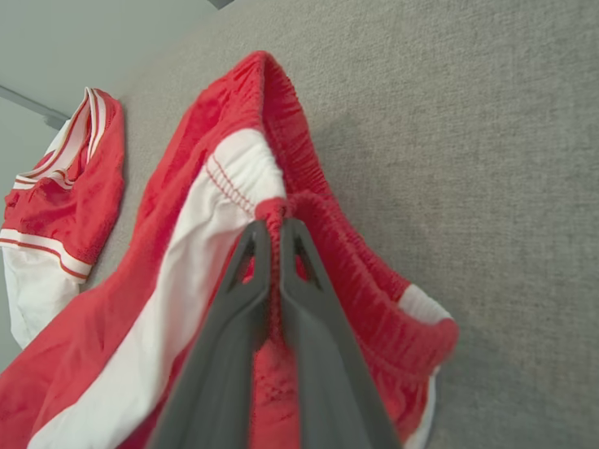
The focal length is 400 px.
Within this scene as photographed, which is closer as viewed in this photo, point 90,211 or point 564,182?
point 564,182

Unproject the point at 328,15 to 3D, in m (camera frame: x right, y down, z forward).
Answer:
(0.015, -0.106, 0.198)

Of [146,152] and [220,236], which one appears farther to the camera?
[146,152]

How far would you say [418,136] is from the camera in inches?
5.75

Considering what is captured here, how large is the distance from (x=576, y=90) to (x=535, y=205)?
0.04m

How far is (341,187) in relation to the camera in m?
0.16

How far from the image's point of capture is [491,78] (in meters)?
0.14

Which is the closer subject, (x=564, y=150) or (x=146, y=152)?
(x=564, y=150)

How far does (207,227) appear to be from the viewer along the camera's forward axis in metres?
0.12

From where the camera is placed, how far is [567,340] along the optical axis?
4.15 inches

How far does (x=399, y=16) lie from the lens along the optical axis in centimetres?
16.9

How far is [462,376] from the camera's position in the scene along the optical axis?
0.12m

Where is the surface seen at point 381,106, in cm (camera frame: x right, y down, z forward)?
(3.2, -4.7, 16.0)

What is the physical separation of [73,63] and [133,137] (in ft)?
2.37

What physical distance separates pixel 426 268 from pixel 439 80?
0.07 meters

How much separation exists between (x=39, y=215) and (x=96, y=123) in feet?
0.34

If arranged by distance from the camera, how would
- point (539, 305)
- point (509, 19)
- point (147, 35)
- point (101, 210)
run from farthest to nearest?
point (147, 35), point (101, 210), point (509, 19), point (539, 305)

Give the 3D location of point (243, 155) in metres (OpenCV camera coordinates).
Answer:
(-0.016, -0.020, 0.113)

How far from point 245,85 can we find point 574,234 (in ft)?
0.36

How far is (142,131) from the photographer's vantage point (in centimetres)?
31.4

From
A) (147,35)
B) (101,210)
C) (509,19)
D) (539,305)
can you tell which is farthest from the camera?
(147,35)

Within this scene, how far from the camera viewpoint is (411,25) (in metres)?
0.16

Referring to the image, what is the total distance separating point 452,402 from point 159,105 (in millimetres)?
280
